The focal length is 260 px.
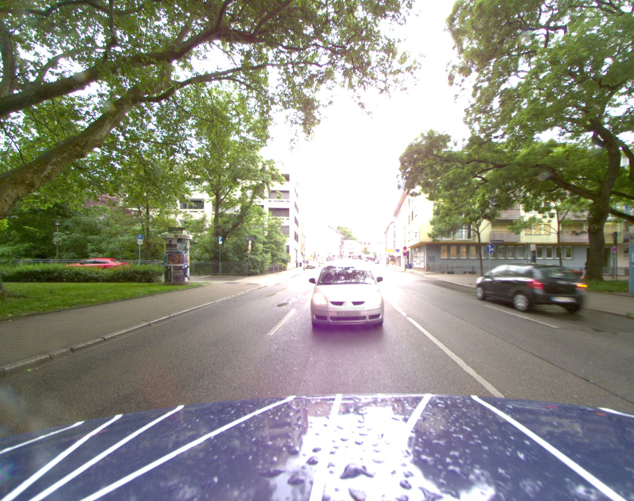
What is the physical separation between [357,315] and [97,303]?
8.96 m

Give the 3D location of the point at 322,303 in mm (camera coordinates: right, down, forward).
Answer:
(173, 1150, 5705)

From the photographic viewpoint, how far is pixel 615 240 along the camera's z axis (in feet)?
51.2

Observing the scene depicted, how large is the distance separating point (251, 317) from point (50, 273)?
16.7 m

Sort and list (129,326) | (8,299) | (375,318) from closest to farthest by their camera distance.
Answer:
(375,318)
(129,326)
(8,299)

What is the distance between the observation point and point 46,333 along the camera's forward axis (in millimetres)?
6405

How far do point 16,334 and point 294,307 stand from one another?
659cm

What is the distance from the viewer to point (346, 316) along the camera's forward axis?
5602mm

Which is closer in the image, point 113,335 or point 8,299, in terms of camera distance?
point 113,335

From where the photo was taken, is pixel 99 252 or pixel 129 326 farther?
pixel 99 252

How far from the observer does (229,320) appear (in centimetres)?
772

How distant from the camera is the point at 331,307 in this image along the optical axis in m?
5.51

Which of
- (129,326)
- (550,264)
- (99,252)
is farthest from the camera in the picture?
(550,264)

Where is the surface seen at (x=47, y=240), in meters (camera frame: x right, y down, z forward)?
(-25.73, -0.88, 28.04)

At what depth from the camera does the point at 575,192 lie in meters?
13.5

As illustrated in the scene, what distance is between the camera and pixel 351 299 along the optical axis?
5572mm

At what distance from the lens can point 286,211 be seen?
4796 centimetres

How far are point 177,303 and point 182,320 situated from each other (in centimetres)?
293

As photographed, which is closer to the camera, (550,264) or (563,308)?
(563,308)

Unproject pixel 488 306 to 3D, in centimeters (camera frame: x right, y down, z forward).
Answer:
(634, 204, 905)

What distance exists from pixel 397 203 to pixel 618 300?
5763 cm

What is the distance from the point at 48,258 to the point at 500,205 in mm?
42512

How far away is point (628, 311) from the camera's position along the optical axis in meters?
7.46
